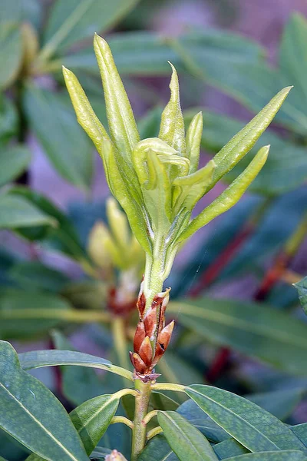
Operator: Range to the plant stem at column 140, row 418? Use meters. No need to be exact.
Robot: 0.34m.
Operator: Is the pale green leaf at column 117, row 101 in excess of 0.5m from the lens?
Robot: No.
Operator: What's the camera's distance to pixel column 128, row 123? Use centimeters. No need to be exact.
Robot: 33cm.
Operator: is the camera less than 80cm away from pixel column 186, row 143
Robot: Yes.
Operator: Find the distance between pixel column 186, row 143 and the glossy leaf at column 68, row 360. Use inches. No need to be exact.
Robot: 4in.
